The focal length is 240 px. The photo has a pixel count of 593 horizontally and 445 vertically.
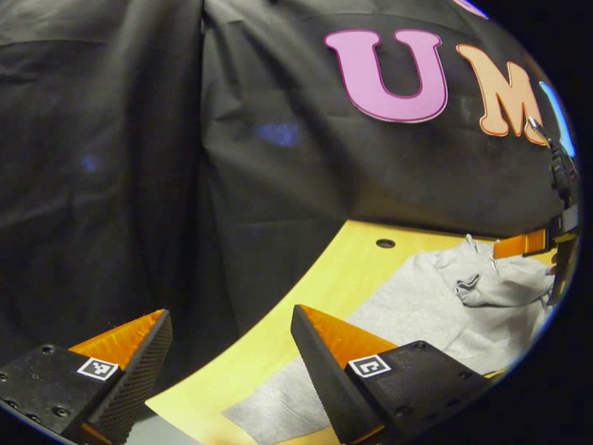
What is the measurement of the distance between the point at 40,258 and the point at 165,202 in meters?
0.314

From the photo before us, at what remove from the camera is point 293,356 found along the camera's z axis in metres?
0.280

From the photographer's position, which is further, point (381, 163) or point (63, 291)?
point (381, 163)

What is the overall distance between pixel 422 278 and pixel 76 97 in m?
0.748

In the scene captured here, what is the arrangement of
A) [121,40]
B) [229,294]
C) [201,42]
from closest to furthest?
[121,40]
[201,42]
[229,294]

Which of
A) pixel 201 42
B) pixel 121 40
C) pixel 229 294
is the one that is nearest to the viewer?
pixel 121 40

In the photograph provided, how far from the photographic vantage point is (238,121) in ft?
2.039

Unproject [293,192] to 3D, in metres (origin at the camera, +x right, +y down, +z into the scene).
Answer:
(-0.008, -0.101, 0.700)

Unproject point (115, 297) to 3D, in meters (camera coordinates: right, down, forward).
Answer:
(-0.338, 0.180, 0.341)

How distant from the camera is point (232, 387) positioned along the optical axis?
22.0 centimetres

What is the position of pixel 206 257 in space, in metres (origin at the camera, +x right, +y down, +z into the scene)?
(-0.269, 0.126, 0.672)

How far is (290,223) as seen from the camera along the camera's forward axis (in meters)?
0.731

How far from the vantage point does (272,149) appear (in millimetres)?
658

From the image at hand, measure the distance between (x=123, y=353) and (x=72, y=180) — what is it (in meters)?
0.355

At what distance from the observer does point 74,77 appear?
0.184 m

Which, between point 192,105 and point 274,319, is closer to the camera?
point 274,319

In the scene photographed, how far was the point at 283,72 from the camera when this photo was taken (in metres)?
0.545

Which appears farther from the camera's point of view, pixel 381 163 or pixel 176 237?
pixel 381 163

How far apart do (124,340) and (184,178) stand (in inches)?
20.92

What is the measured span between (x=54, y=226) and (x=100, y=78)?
1.028ft

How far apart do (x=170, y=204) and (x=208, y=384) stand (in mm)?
437

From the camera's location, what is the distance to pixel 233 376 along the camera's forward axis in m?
0.237

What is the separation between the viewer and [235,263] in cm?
77.0
